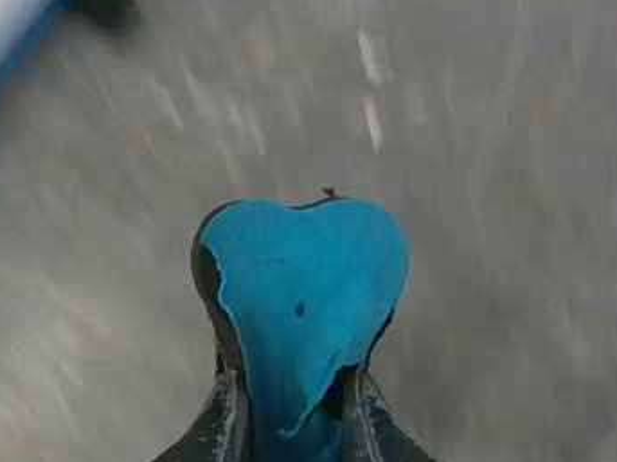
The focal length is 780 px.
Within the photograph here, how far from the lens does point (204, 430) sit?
109 mm

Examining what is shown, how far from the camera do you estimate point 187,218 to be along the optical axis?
274 millimetres

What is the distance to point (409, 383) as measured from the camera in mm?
263

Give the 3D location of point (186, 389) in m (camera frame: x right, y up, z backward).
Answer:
(-0.041, -0.054, -0.258)

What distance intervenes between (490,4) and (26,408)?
223 millimetres

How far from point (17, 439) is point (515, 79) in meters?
0.22

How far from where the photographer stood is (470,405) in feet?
0.86

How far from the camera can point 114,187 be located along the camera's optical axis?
27.5 centimetres

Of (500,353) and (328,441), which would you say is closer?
(328,441)

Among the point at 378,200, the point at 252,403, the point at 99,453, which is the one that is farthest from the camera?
the point at 378,200

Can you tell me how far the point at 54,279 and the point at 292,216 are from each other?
15.5 cm

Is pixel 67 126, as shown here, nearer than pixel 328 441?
No

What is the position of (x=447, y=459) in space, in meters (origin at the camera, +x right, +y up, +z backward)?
(0.047, -0.077, -0.257)

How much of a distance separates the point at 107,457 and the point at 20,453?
0.03 m

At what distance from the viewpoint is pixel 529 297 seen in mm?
273

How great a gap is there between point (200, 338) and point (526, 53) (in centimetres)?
16.1

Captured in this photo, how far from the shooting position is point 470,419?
0.856 feet

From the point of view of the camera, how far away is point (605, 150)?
0.29 m

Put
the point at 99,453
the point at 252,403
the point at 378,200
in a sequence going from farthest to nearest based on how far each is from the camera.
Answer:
the point at 378,200 → the point at 99,453 → the point at 252,403

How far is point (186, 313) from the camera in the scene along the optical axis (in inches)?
10.43

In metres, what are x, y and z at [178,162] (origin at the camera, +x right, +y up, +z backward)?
(-0.046, 0.024, -0.279)

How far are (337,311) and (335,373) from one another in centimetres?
1.1
